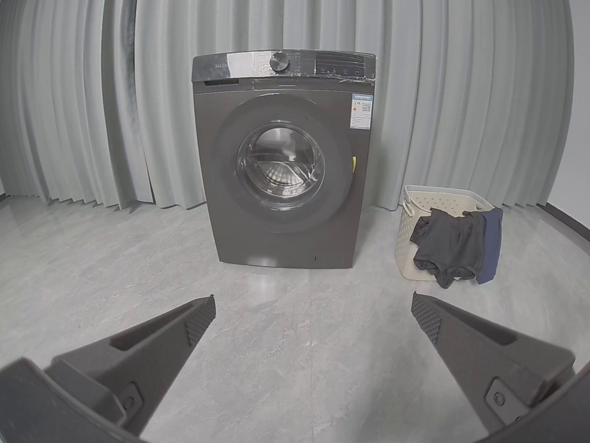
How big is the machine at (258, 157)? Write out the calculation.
True span ~ 57.8 cm
Opposite edges: (199, 155), (367, 161)
Span in pixels = sqrt((367 - 199)**2 + (161 - 155)**2) = 168 px
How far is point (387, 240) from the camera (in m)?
1.096
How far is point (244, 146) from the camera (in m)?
0.683
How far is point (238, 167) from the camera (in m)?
0.708
